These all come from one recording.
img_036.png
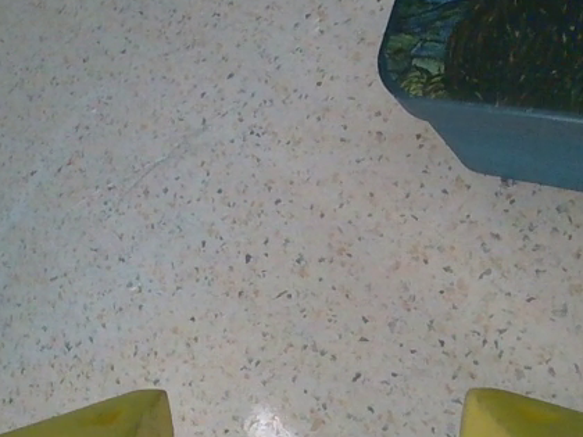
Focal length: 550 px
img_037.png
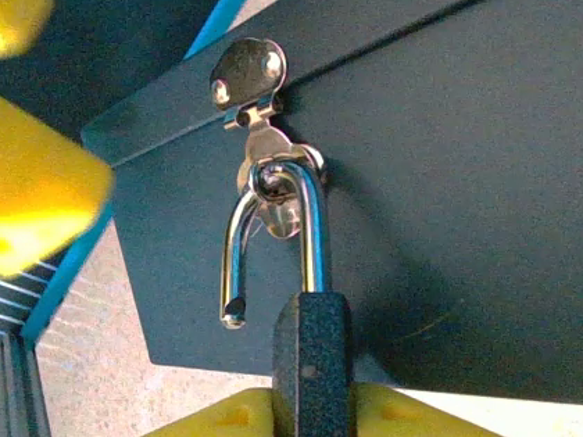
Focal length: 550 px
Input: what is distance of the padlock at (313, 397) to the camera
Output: 7.3cm
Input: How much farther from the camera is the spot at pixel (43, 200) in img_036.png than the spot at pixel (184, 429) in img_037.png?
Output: 26.3cm
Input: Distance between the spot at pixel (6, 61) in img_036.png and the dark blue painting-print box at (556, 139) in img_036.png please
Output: 39.9cm
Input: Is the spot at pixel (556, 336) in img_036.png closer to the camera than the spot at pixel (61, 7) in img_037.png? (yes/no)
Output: Yes
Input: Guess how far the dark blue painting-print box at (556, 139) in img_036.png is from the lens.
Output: 13.1cm
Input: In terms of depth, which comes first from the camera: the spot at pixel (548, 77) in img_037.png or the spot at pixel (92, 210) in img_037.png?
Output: The spot at pixel (548, 77) in img_037.png
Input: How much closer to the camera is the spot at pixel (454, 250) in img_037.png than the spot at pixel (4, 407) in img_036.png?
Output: 22.4cm
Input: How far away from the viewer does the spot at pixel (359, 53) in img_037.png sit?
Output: 9.7cm
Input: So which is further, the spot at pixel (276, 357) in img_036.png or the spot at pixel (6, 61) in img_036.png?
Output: The spot at pixel (6, 61) in img_036.png
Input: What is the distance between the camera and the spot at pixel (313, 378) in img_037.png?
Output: 7.4cm
